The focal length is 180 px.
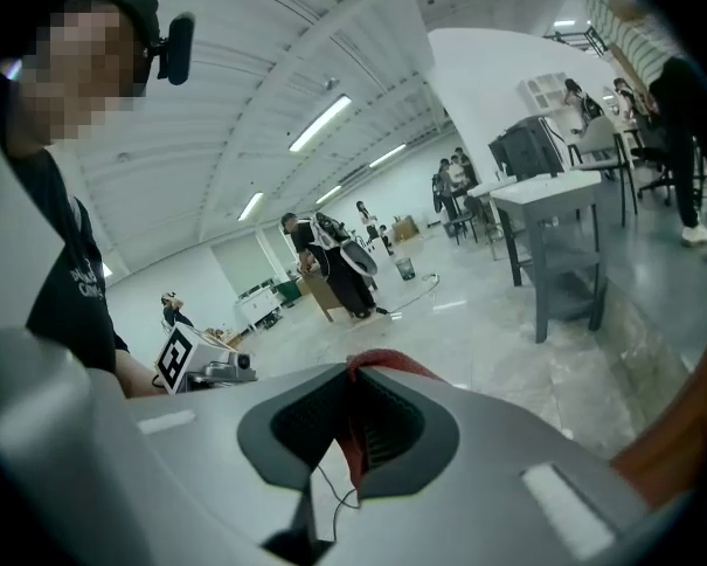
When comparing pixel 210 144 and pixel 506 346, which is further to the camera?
pixel 210 144

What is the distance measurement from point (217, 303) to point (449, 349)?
15.653ft

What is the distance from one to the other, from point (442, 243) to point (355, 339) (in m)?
2.607

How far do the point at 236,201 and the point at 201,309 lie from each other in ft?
8.486

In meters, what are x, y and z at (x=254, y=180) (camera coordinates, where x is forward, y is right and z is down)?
(2.897, -1.955, -1.988)

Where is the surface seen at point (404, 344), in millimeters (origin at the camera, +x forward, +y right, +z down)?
(1311, 398, 480)

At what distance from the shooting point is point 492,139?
5.075ft

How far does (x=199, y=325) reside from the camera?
325.7 cm

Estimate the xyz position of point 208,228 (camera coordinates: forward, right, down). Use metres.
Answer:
(3.388, -3.429, -1.255)

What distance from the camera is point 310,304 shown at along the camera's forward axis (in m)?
3.796

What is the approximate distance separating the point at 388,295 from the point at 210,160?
3.166 m

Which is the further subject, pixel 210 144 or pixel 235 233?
pixel 235 233

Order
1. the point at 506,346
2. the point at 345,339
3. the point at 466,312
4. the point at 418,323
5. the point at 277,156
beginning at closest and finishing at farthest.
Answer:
the point at 506,346 → the point at 466,312 → the point at 418,323 → the point at 345,339 → the point at 277,156

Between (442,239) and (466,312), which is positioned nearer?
(466,312)

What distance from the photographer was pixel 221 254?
399.8 cm

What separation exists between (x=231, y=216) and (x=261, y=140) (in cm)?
236.0

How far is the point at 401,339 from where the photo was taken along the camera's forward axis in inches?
54.28

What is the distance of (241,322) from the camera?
409.3cm

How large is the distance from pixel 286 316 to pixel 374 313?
2.582 m

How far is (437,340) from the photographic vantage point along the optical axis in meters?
1.160

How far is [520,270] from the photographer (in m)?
1.082

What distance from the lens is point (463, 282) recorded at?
164.2 centimetres

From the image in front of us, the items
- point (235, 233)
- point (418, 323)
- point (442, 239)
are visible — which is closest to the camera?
point (418, 323)
